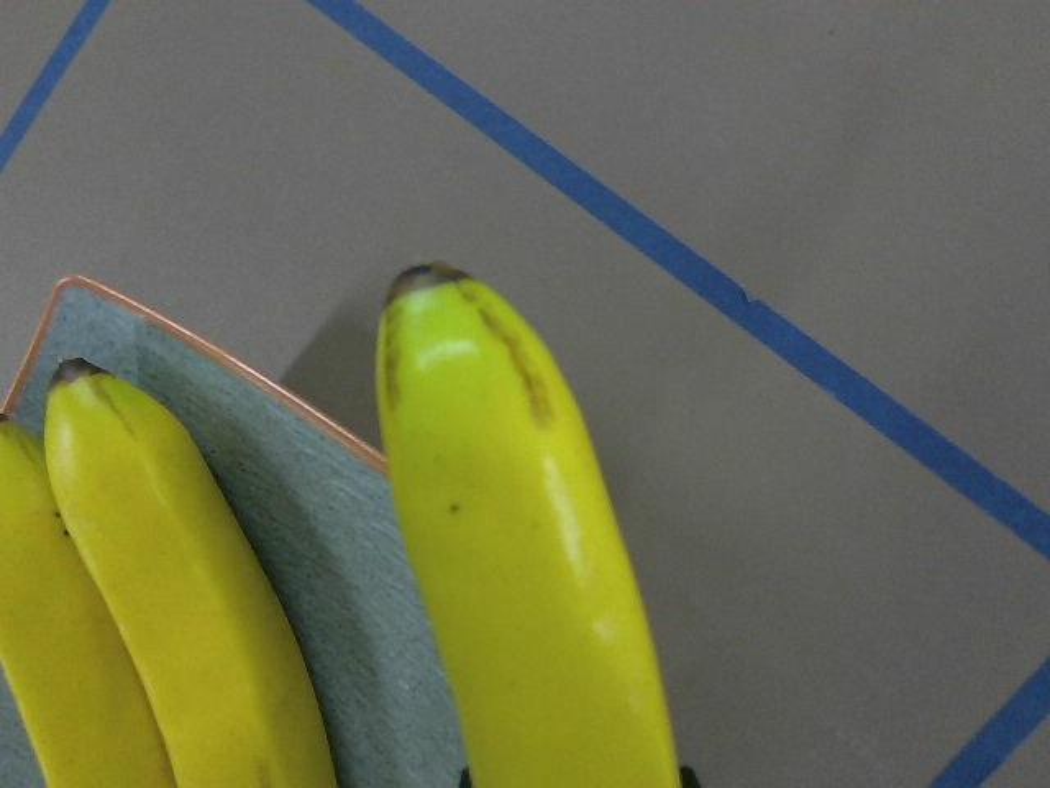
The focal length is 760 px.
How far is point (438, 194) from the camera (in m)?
0.267
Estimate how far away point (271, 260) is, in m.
0.283
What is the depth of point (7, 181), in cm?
31.4
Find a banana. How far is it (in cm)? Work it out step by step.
Position in the image: (501, 499)
Endpoints: (413, 564), (610, 509)
Apparent size = sqrt((610 - 413)**2 + (564 - 509)**2) = 205 px
Real size ~ 3.8 cm
Distance = focal length * real size / apparent size = 760 * 3.8 / 205 = 14.1 cm
